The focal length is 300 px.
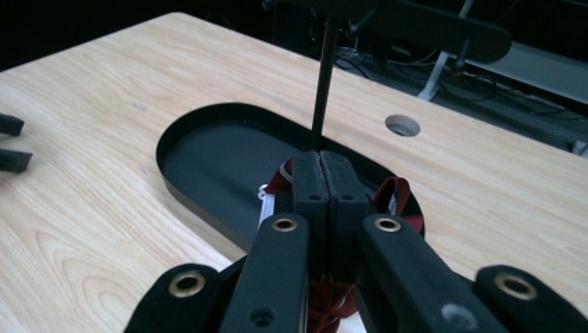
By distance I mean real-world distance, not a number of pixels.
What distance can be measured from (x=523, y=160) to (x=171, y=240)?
43.4 centimetres

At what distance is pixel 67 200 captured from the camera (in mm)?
306

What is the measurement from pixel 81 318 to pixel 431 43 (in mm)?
332

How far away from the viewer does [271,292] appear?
0.170 feet

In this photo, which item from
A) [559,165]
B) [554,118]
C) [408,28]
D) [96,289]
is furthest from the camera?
[554,118]

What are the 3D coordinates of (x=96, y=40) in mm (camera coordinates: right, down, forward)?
(-359, -228, 545)

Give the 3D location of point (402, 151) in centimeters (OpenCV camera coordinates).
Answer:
(14.0, -1.8, 38.6)

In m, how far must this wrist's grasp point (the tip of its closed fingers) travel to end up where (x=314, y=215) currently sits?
0.034

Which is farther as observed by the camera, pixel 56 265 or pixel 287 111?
pixel 287 111

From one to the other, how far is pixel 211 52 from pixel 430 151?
40.5 cm

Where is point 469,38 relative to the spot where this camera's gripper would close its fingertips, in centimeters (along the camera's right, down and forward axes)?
(10.7, -9.1, 8.4)

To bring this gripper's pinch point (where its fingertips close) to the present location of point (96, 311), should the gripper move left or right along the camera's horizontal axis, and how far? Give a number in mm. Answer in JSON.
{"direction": "left", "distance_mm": 164}

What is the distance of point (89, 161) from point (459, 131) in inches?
18.82

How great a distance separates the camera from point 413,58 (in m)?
1.865

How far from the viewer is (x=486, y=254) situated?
291 mm

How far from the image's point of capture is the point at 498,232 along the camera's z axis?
0.309m

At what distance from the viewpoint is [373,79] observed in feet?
5.702

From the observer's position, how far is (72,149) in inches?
14.04

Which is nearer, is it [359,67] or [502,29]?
[502,29]

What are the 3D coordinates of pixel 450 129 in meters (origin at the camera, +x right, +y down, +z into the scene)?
(0.221, -0.052, 0.424)

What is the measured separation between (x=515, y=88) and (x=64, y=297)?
6.911ft

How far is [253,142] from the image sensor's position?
0.377 metres

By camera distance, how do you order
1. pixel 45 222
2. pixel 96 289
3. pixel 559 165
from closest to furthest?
pixel 96 289, pixel 45 222, pixel 559 165

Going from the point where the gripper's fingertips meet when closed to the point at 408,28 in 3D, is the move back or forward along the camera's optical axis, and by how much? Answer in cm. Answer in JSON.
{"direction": "forward", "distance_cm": 10.0}

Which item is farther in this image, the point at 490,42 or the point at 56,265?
the point at 56,265

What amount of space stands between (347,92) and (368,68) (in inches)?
57.64

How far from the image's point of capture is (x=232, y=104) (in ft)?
1.266
